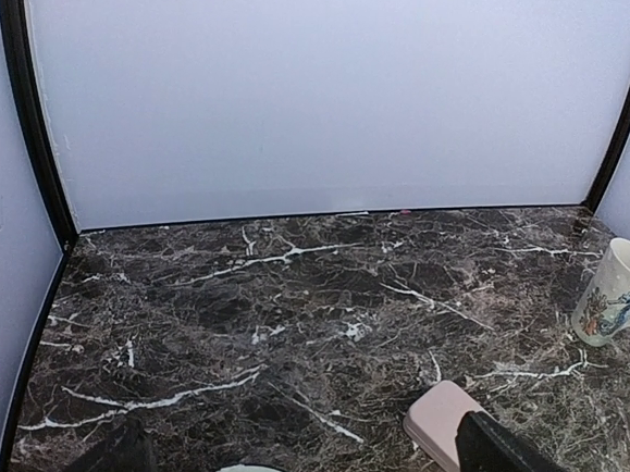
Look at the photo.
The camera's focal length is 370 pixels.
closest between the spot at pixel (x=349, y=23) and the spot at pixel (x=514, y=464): the spot at pixel (x=514, y=464)
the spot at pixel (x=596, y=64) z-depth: 580 mm
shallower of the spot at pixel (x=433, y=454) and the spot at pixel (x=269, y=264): the spot at pixel (x=433, y=454)
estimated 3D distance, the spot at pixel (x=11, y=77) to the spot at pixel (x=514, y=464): 635 mm
